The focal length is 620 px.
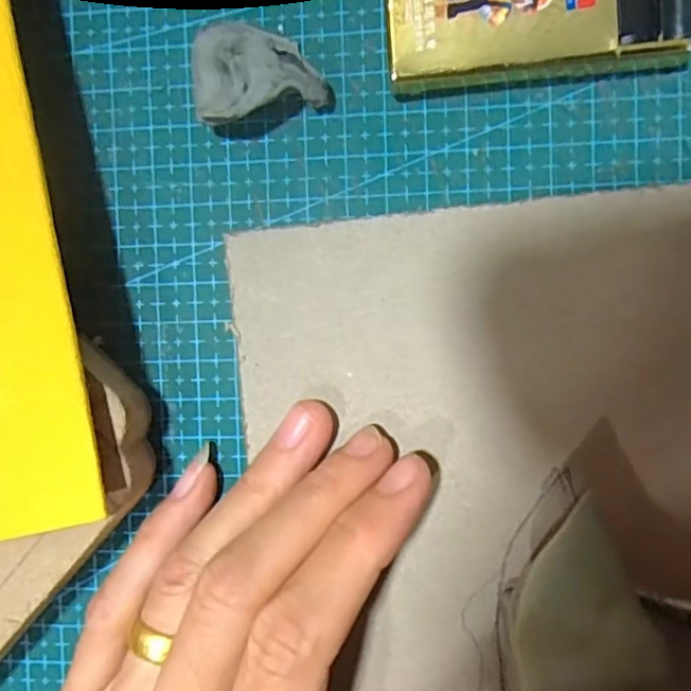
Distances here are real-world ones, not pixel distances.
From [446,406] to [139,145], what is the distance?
10.3cm

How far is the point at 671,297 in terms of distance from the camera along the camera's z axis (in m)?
0.148

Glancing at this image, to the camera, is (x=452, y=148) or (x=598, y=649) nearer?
(x=598, y=649)

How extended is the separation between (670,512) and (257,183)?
0.427ft

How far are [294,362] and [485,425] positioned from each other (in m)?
0.051

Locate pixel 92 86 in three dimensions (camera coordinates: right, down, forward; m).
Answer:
(-0.066, -0.067, 0.161)

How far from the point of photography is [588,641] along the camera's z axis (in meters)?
0.126

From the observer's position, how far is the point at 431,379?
0.155 meters

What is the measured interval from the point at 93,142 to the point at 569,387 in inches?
5.38

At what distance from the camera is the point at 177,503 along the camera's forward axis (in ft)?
0.506

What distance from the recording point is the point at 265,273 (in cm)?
15.6

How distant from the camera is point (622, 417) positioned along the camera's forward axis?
0.151 m

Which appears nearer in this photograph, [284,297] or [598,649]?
[598,649]

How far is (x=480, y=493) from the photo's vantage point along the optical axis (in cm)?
15.4

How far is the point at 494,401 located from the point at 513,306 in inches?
0.94

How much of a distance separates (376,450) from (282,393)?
0.029 metres

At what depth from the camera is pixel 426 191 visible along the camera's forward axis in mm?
154

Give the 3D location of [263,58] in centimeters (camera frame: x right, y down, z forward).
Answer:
(-1.9, -6.6, 14.3)

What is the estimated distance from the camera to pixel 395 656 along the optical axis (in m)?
0.158

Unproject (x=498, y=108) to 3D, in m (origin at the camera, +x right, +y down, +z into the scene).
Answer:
(0.038, -0.058, 0.152)

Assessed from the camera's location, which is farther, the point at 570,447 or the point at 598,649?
the point at 570,447
